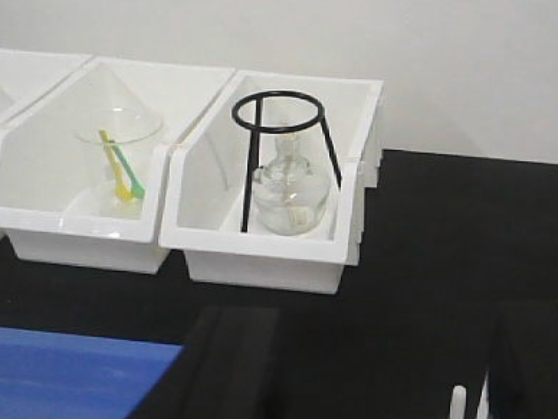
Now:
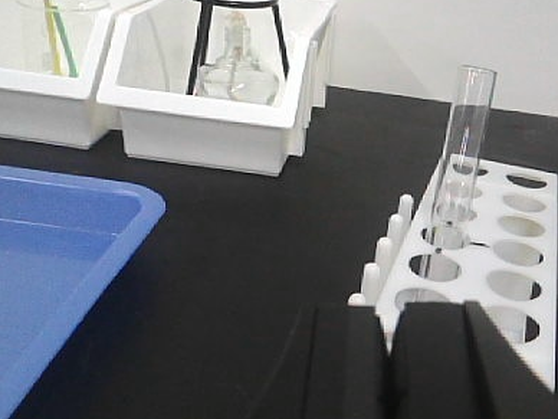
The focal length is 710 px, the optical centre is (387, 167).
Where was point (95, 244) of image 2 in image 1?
hidden
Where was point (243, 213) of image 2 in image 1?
[305, 353]
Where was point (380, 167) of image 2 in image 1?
[435, 269]
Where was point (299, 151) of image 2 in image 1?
[355, 261]
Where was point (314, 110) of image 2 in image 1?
[368, 193]
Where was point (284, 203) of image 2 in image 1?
[342, 334]
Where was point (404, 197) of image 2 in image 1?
[458, 391]
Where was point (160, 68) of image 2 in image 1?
[218, 175]
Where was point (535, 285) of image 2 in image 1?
out of view
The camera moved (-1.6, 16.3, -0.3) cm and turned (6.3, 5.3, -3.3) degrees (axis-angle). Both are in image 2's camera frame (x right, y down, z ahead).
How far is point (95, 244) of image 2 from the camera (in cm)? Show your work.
In image 1: hidden, so can't triangulate
Depth ≈ 45.7 cm
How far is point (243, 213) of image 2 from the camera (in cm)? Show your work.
In image 1: (305, 353)
Lens distortion: small
With the camera's turn undone = (305, 353) rotated by (-6.3, -5.3, 3.3) degrees = (220, 436)
Parallax in y = 436 - 213 = 223 px
Pixels from centre = 436 - 167 = 269 px
Depth = (focal length * move down - pixels from centre * move ahead) / parallax = (710 * 16.3 - 269 * (-0.3)) / 223 = (11573 - (-80.7)) / 223 = 11653.7 / 223 = 52.3 cm
